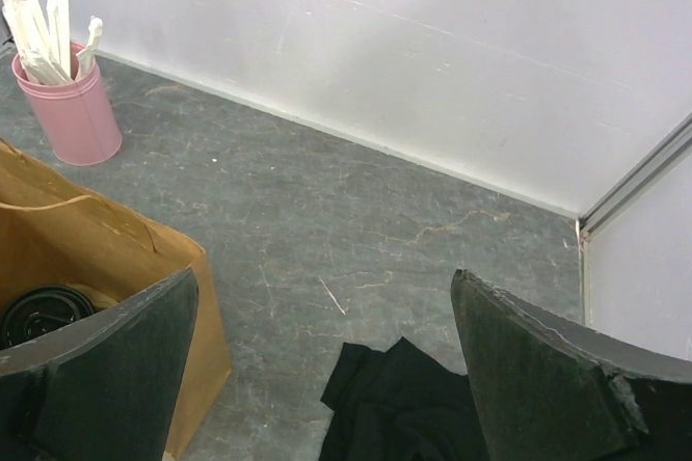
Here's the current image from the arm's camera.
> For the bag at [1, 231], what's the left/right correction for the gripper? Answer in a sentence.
The left/right gap between the gripper fingers and the bag measures 12.5 inches to the left.
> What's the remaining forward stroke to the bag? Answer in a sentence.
Looking down the gripper's axis, the fingertips are behind the bag by 7.5 inches.
